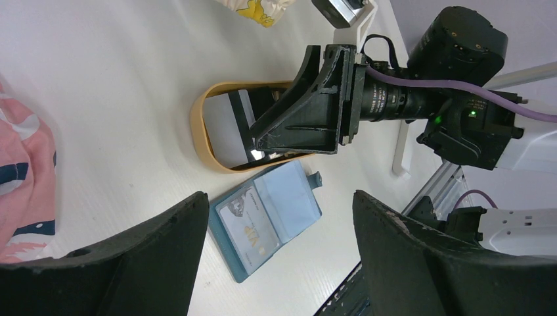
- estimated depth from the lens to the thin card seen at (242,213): 34 centimetres.
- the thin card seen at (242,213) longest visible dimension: 9 centimetres.
